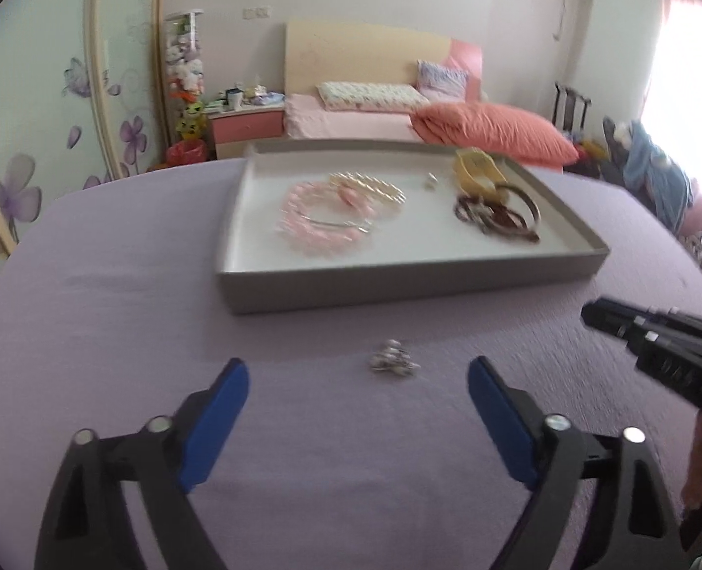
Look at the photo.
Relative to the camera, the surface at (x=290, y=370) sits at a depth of 153 millimeters.
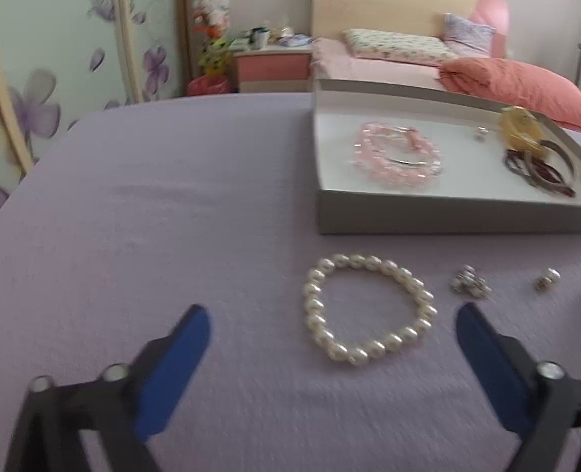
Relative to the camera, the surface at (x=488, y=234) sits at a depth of 190 millimeters.
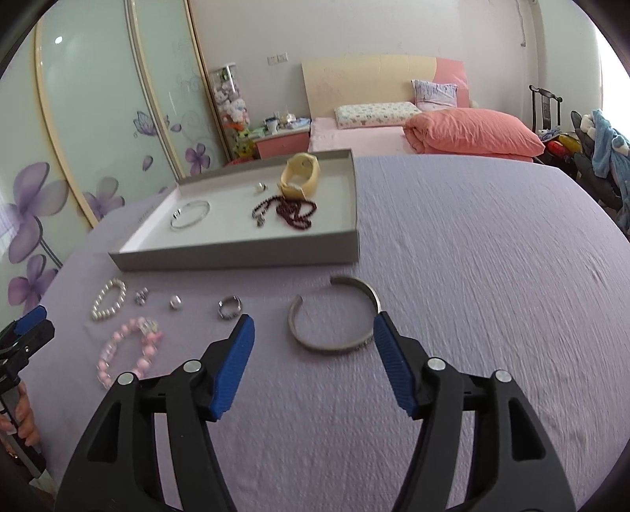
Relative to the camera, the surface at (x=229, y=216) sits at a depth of 302 millimeters.
